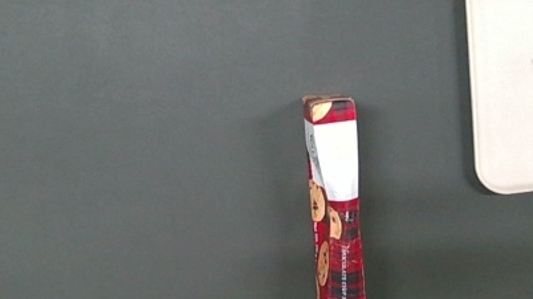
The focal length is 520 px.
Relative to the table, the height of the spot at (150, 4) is 0 inches.
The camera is 22 inches above the table.
